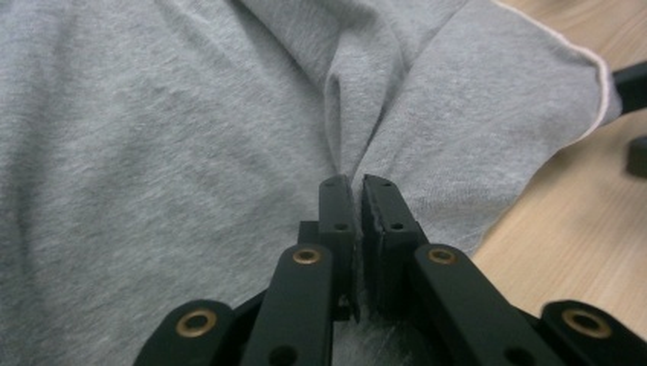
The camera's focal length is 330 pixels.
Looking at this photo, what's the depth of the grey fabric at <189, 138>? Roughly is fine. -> 0.12 m
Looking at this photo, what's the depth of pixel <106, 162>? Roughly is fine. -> 0.11 m
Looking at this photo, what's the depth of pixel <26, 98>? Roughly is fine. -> 0.10 m
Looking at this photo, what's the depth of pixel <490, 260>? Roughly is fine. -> 0.14 m
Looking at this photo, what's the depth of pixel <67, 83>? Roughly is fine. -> 0.12 m
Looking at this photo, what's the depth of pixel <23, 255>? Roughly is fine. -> 0.09 m
